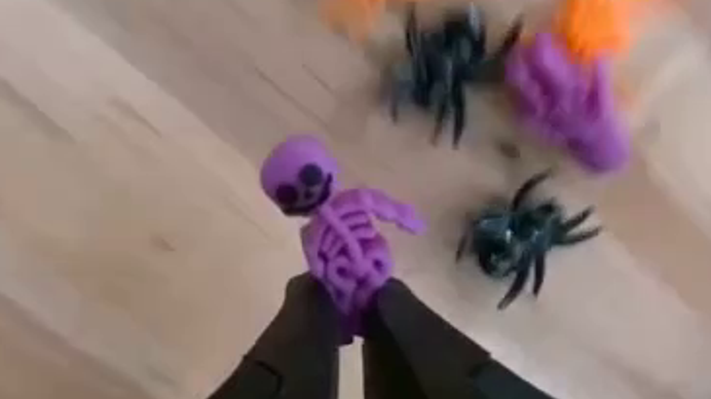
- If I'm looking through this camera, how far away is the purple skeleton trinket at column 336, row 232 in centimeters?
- Approximately 10.5 centimetres.
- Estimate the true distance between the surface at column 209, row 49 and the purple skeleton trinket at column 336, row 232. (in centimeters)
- Approximately 4.9 centimetres.
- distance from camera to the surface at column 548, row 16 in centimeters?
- Approximately 13.8 centimetres.
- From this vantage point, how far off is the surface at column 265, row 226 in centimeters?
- Approximately 13.8 centimetres.
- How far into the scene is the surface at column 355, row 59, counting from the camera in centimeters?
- Approximately 13.2 centimetres.
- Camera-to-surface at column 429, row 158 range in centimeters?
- Approximately 14.1 centimetres.
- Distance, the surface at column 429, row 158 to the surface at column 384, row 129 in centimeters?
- Approximately 1.2 centimetres.
